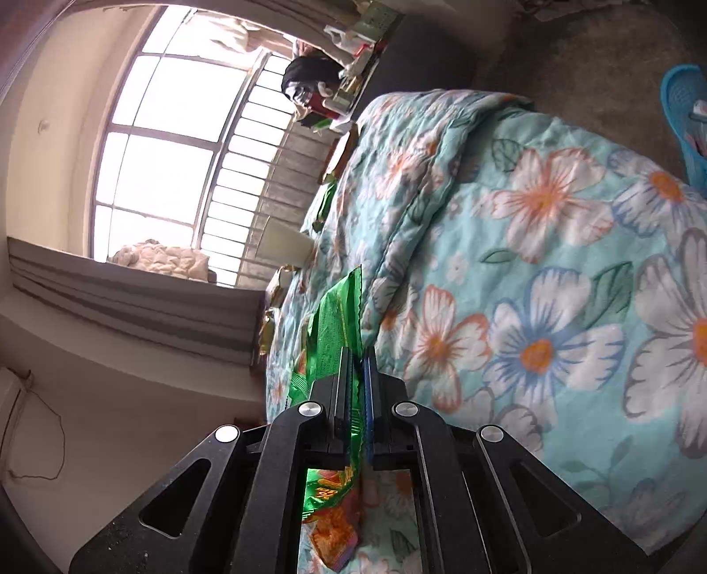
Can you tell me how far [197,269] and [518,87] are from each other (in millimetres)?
2231

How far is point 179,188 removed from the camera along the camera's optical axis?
6.398 ft

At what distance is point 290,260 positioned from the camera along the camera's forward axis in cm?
42.5

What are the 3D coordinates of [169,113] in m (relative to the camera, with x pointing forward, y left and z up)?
(1.558, 1.706, 1.565)

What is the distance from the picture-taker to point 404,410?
0.253ft

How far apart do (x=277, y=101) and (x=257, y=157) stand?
50.2cm

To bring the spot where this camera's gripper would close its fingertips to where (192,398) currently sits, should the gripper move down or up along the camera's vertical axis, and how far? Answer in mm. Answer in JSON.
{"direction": "down", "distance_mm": 533}

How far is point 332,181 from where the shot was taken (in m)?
0.40

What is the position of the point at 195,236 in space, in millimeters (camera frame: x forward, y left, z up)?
(2089, 1496, 484)

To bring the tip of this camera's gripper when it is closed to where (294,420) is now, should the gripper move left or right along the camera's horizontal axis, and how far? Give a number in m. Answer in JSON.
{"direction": "left", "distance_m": 0.021}

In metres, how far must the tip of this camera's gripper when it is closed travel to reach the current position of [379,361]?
0.09

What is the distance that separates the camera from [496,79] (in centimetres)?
71.6

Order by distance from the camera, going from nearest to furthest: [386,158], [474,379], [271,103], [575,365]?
[575,365] < [474,379] < [386,158] < [271,103]

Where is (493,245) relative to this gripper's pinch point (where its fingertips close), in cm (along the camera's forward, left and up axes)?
(0.7, -7.2, 6.1)

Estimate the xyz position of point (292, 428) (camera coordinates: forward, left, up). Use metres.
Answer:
(0.067, 0.019, -0.039)

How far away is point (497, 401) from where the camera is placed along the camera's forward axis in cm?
11.3

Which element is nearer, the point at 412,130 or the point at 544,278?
the point at 544,278

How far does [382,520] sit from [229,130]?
238.0 cm

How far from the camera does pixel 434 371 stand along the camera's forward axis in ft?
0.52

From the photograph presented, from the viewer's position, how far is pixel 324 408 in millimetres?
82

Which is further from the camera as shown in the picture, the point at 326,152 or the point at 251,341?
the point at 326,152

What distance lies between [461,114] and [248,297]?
1488 millimetres

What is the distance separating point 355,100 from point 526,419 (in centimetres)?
105.6

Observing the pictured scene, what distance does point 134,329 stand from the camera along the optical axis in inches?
44.86

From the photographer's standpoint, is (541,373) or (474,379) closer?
(541,373)

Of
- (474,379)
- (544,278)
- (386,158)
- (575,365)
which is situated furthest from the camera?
(386,158)

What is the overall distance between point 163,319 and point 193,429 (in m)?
0.67
